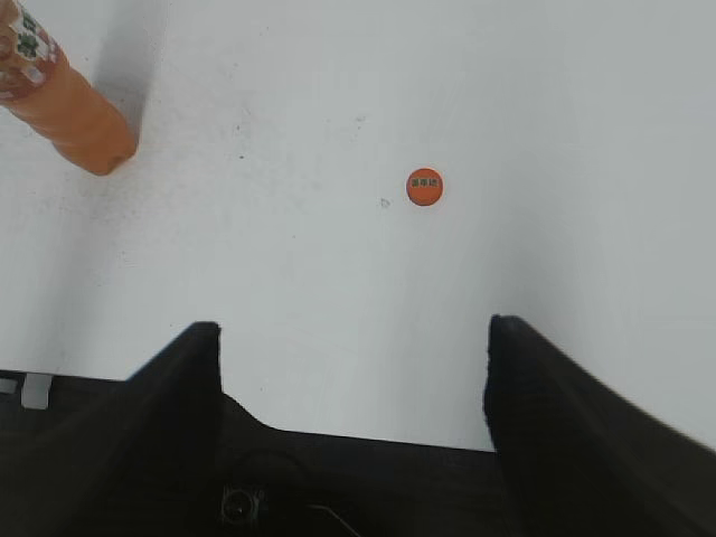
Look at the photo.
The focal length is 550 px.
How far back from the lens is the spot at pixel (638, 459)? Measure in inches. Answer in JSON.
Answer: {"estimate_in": 2.7}
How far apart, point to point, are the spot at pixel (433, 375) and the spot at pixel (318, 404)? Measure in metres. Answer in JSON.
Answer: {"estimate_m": 0.089}
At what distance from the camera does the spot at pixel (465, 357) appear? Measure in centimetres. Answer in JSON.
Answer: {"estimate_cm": 41.5}
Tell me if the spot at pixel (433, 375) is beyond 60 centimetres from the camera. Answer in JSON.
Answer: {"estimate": false}
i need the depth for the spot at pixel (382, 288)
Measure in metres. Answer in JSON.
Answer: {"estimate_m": 0.438}
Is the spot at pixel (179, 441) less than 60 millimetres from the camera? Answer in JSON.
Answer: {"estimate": false}
